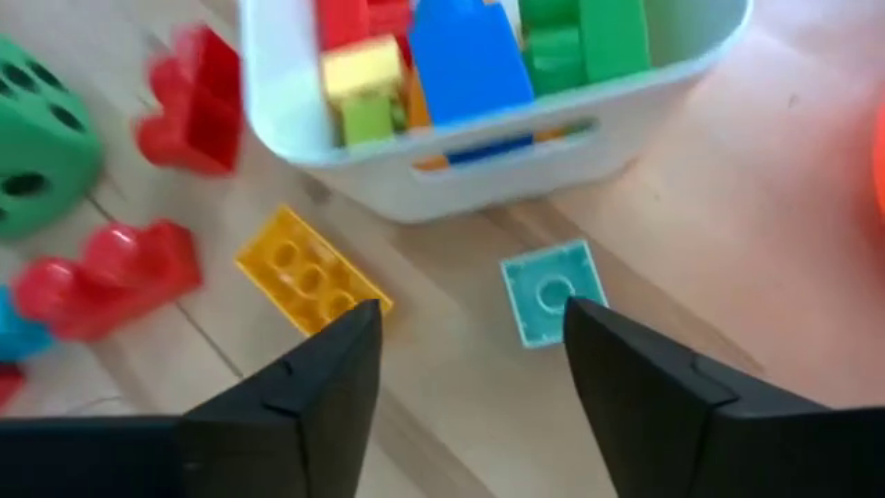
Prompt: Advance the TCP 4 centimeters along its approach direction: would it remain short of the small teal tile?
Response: Yep

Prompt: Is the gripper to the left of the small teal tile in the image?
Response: Yep

